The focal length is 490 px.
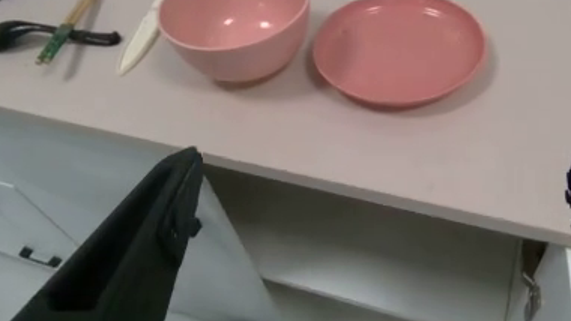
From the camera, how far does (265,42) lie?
17.00 inches

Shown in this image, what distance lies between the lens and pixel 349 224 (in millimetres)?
778

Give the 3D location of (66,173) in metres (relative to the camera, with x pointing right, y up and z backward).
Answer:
(-0.275, -0.018, -0.669)

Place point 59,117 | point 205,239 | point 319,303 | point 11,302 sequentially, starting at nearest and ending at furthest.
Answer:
point 59,117, point 205,239, point 319,303, point 11,302

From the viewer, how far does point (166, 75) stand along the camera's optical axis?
53.3 centimetres

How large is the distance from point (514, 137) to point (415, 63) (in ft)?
0.417

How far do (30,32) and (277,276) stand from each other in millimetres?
453

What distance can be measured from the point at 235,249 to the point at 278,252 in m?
0.133

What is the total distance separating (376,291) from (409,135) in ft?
1.186

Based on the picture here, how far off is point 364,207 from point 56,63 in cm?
46.9

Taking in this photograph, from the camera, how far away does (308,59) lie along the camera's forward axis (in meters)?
0.505

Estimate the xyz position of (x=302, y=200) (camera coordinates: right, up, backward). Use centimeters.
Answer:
(3.0, -6.8, -82.7)

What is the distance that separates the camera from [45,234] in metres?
1.090

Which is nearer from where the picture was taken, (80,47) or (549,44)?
(549,44)

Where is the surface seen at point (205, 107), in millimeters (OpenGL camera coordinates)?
(-76, 51, -493)

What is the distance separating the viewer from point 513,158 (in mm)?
382

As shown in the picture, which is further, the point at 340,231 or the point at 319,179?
the point at 340,231

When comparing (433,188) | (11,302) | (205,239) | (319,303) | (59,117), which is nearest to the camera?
(433,188)

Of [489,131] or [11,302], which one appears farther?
[11,302]

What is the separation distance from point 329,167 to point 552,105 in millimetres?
204

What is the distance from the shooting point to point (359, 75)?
0.476 m

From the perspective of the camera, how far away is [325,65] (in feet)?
1.579

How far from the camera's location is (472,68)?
0.438 meters
